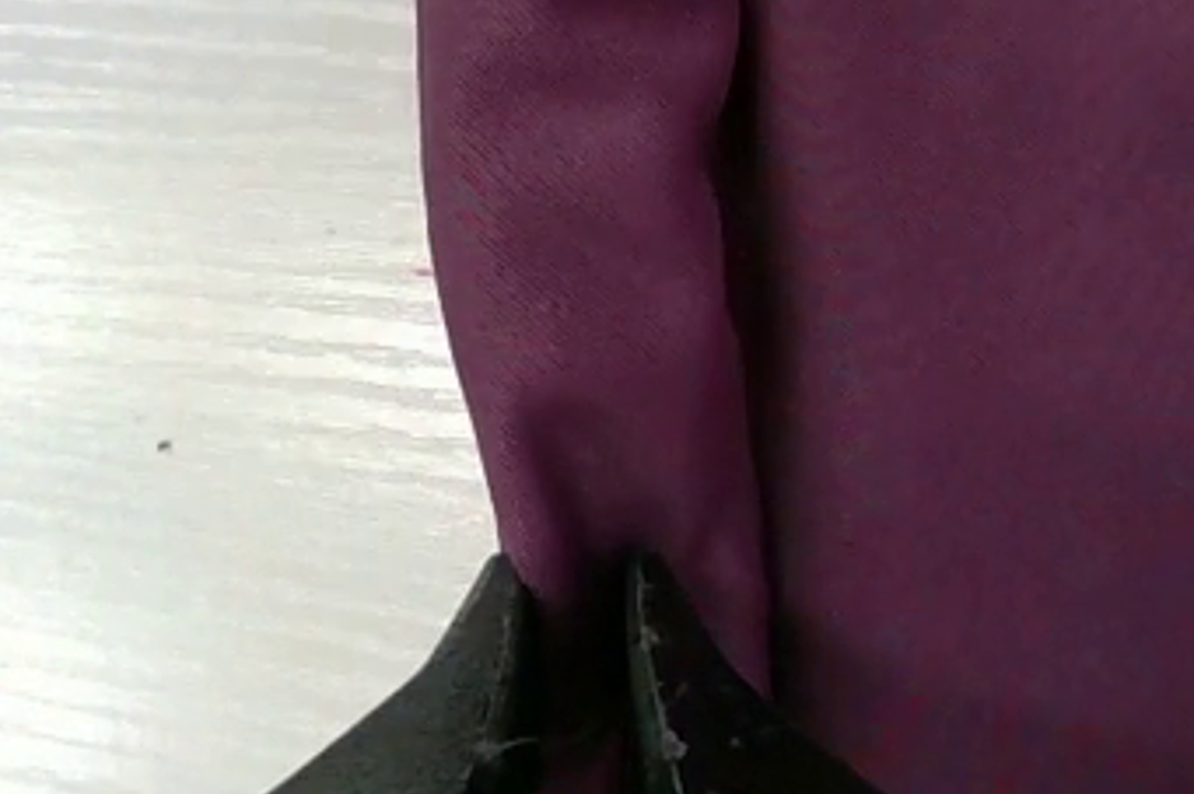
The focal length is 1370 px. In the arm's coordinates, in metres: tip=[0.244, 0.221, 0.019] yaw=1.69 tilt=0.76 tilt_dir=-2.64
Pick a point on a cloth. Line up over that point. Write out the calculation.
Cloth: pixel (1073, 64)
Where the gripper would land: (578, 610)
Gap right in the picture: about 0.047 m
Gap up in the picture: about 0.058 m
Picture right, in the arm's axes = (cos(yaw), sin(yaw)) = (cos(1.69), sin(1.69)) = (-0.119, 0.993)
Picture up, in the arm's axes = (-sin(yaw), cos(yaw)) = (-0.993, -0.119)
Move = gap right * picture right + gap up * picture up = 0.047 * (-0.119, 0.993) + 0.058 * (-0.993, -0.119) = (-0.063, 0.040) m
Target = tip + move = (0.244, 0.221) + (-0.063, 0.040) = (0.181, 0.261) m
Length of the move = sqrt((-0.063)^2 + 0.040^2) = 0.075 m
Lined up before the move (within 0.02 m)? 0.075 >= 0.02, so no
